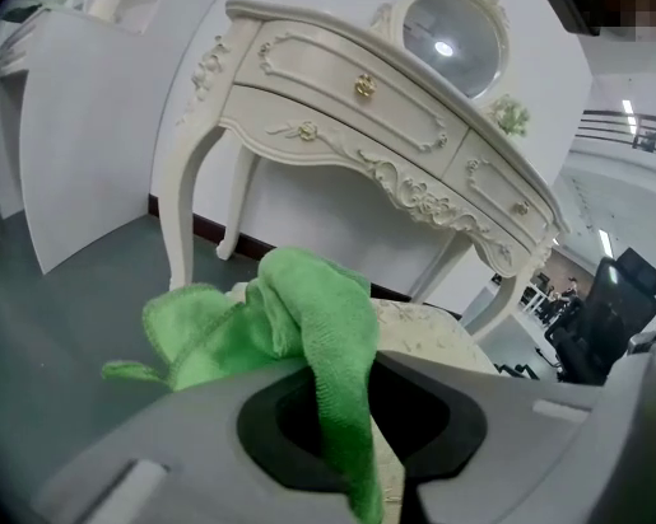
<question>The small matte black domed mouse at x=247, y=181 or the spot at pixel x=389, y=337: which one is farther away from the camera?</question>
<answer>no small matte black domed mouse visible</answer>
